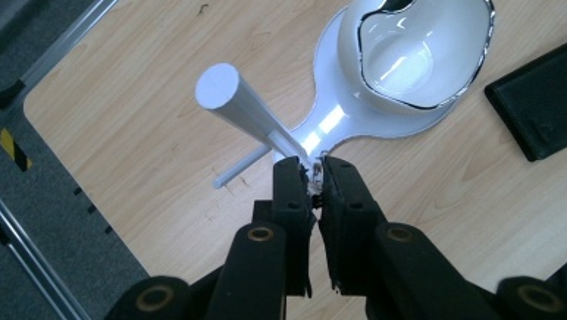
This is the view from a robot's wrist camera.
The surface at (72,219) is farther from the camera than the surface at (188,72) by twenty-seven inches.
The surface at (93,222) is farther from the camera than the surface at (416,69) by twenty-nine inches.
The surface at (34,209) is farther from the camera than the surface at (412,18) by thirty-one inches.
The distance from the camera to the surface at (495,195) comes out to fourteen inches.
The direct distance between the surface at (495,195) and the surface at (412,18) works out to eight inches.
